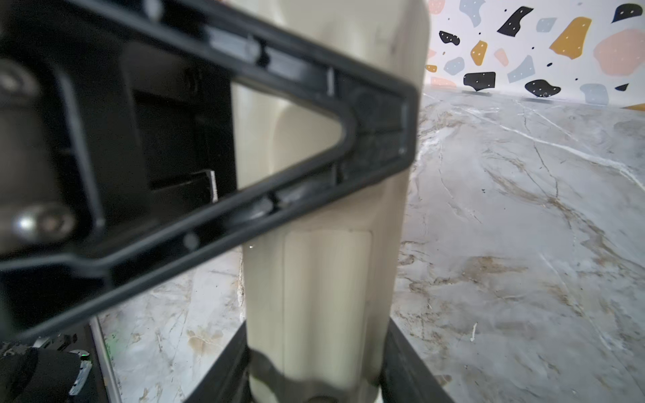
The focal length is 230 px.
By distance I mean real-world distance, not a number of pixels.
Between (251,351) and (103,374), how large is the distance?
15.76 inches

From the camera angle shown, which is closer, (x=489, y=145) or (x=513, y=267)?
(x=513, y=267)

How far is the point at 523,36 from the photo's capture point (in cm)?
38.5

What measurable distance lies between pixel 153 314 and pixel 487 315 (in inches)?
17.38

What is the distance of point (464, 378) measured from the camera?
0.213m

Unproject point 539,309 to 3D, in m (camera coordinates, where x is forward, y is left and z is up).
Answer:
(0.228, -0.224, -0.104)

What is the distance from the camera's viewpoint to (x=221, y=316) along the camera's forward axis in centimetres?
31.2

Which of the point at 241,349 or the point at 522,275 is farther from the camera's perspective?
the point at 522,275

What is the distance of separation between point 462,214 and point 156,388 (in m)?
0.443

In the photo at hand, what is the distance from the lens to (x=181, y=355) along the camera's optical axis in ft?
0.968

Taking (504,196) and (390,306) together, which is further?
(504,196)

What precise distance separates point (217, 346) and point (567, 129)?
58.1cm

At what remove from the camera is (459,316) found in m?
0.241

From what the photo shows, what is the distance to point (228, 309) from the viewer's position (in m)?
0.316

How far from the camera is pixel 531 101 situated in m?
0.394

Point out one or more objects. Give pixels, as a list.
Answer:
- battery cover (326,303)

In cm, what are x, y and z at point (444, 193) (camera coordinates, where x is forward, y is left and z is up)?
(33.4, -18.7, 0.8)

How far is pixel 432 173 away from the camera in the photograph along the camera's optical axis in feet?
1.184
